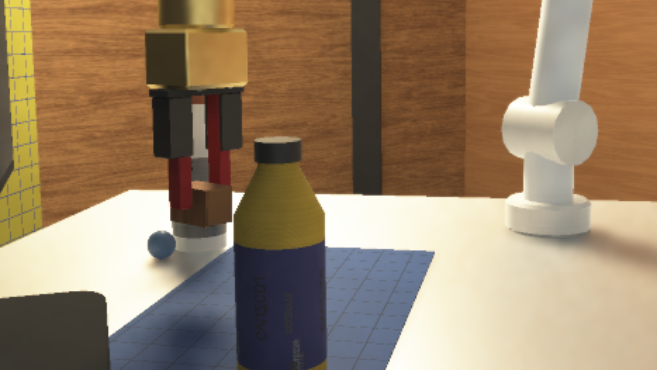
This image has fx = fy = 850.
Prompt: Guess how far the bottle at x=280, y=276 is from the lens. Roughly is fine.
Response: Estimated at 523 millimetres.

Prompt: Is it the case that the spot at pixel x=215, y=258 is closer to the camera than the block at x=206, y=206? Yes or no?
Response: no

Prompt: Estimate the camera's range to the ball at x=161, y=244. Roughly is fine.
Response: The ball at x=161, y=244 sits about 851 millimetres away.

